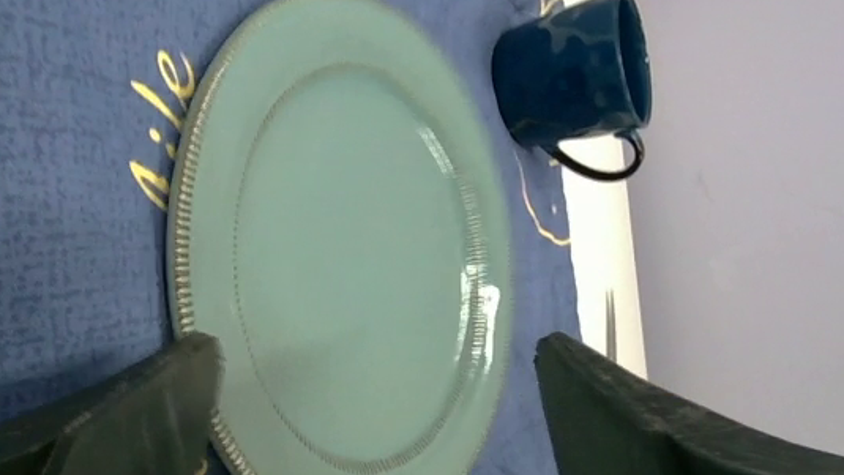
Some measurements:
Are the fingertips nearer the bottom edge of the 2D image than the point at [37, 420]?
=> No.
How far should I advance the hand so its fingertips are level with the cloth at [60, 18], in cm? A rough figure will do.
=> 6 centimeters more.
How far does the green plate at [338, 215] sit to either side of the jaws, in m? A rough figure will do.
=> I'd say 0.02 meters to the left.
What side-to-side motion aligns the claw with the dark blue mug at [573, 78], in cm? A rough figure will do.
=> Roughly 11 centimeters to the right for the dark blue mug at [573, 78].
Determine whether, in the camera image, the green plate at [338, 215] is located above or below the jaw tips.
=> The green plate at [338, 215] appears above the jaw tips in the camera image.
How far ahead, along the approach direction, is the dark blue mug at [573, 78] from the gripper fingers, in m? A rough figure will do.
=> About 0.25 meters.
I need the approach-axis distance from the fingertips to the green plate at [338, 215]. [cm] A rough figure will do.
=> 9 centimeters in the pointing direction.
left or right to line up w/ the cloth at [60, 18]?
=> I'm going with left.
